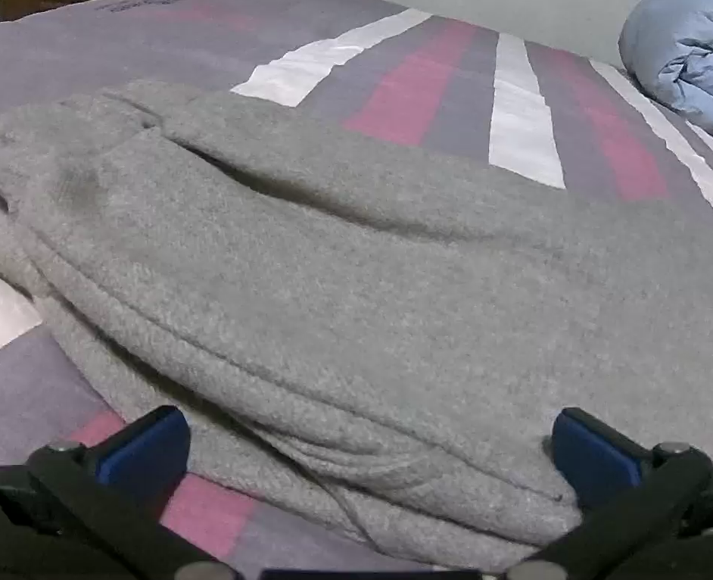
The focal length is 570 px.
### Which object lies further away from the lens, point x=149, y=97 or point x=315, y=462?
point x=149, y=97

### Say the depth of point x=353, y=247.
roughly 20.7 centimetres

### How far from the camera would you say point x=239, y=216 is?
roughly 19.5 centimetres

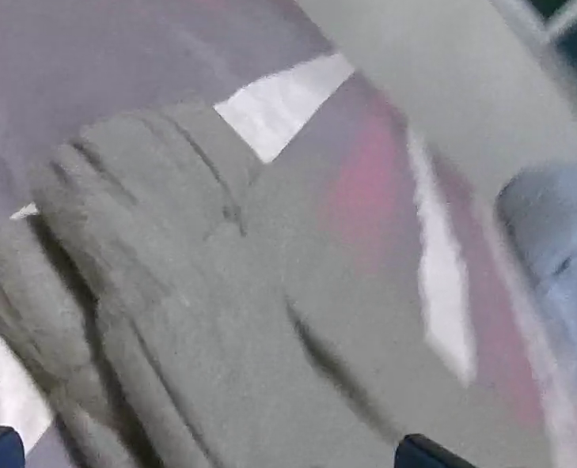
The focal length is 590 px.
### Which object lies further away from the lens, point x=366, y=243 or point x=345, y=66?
point x=345, y=66

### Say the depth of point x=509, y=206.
roughly 117.5 centimetres

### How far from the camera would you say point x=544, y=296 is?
roughly 87.8 centimetres

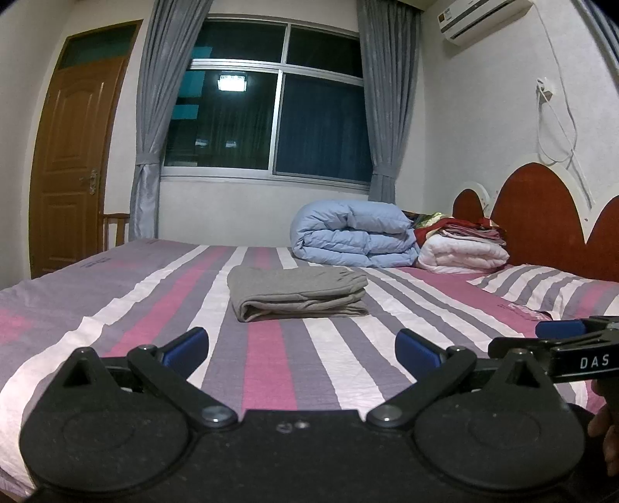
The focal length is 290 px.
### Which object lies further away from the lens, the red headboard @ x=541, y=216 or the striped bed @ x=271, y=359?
the red headboard

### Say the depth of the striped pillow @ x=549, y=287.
roughly 67.4 centimetres

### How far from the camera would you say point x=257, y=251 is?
roughly 134.3 centimetres

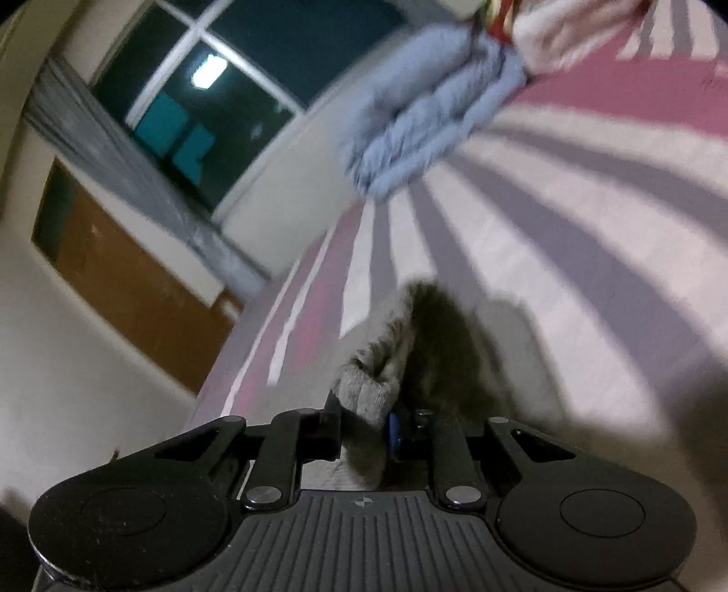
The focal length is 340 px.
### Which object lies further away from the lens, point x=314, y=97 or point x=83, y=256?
point x=83, y=256

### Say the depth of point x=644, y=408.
roughly 12.0 centimetres

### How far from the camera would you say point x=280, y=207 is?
roughly 168.8 centimetres

